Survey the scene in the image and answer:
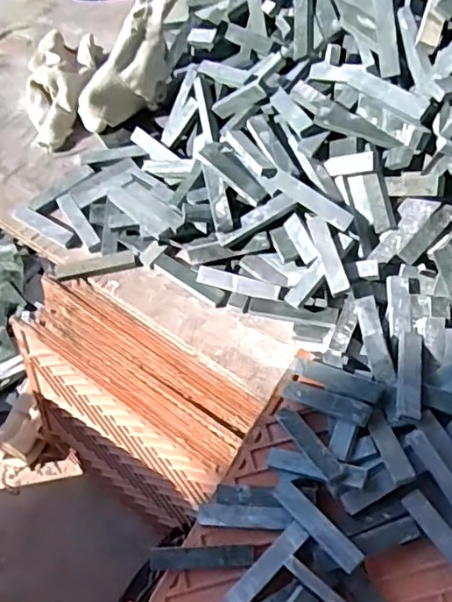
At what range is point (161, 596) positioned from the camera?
13.81 inches

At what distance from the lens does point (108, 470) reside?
2.540 ft

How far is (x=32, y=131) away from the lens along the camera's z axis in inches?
20.00

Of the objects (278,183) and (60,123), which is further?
(60,123)

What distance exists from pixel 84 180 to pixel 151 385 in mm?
220

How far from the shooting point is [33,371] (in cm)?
68.2

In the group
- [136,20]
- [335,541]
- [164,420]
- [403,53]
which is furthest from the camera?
[164,420]

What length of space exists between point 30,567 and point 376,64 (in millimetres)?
733

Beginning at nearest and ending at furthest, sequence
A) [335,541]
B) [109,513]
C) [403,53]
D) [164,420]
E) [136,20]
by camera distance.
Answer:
[335,541] < [403,53] < [136,20] < [164,420] < [109,513]

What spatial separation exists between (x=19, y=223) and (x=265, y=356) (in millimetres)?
227

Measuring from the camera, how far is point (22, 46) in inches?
22.24

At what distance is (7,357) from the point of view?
834 millimetres

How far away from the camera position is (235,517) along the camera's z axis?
359 mm

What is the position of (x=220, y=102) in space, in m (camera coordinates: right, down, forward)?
(-0.005, -0.158, 0.466)

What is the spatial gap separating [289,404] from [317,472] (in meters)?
0.055

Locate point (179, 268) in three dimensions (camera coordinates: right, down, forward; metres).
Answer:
(-0.036, -0.025, 0.450)

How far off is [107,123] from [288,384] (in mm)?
271

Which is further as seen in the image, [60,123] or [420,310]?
[60,123]

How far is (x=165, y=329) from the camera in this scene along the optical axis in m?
0.430

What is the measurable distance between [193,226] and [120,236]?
0.060 m

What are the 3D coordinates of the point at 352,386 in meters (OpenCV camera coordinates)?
(0.080, 0.055, 0.368)

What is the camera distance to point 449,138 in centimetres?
35.8

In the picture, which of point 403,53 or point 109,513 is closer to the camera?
point 403,53
